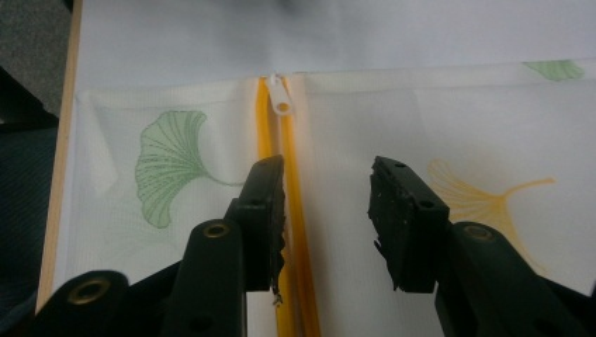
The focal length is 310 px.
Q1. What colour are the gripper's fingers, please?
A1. Black

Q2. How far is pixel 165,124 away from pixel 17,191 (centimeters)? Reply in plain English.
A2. 14.9 centimeters

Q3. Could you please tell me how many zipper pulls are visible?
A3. One zipper pull

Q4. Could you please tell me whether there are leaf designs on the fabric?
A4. Yes, there are leaf designs on the fabric.

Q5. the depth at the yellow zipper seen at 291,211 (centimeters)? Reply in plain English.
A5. Maybe 12.9 centimeters.

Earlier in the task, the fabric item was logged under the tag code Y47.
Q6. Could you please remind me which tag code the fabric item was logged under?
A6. Tag code Y47

